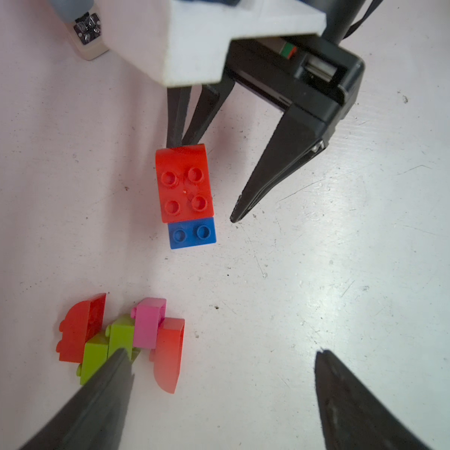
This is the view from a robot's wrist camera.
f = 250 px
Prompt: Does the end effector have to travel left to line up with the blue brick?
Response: Yes.

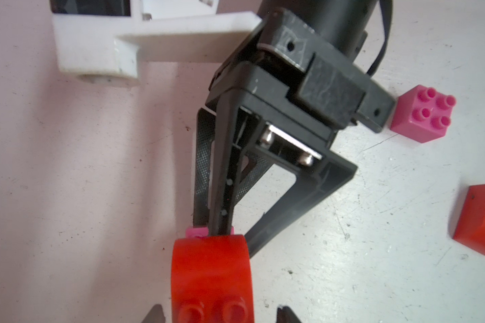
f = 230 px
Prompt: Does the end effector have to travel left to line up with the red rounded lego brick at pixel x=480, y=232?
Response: No.

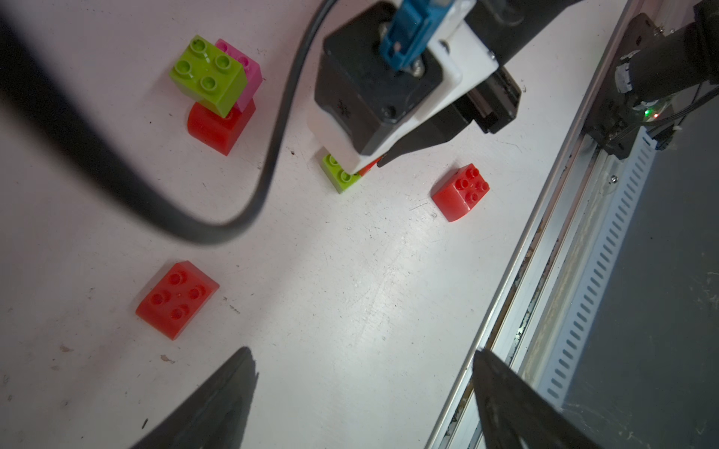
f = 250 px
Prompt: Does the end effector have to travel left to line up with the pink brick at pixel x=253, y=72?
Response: Yes.

